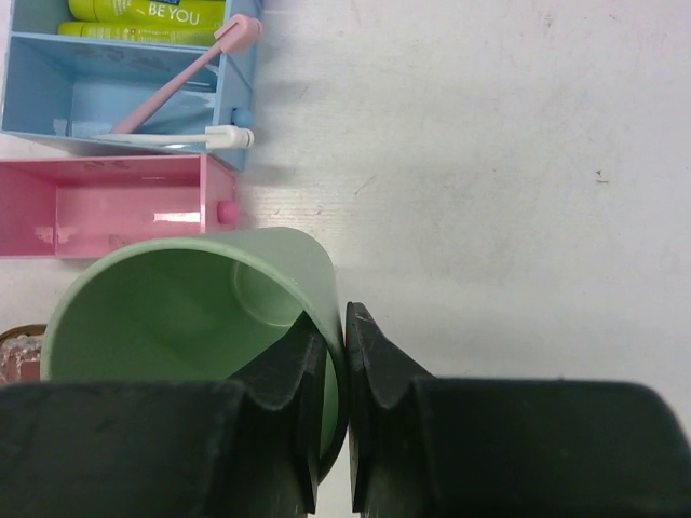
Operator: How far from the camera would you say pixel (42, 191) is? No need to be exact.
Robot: around 357mm
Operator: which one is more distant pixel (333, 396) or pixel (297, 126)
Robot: pixel (297, 126)
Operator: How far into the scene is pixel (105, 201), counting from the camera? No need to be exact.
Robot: around 374mm
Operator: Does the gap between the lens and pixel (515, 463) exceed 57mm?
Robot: no
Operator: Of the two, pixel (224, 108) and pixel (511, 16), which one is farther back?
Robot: pixel (511, 16)
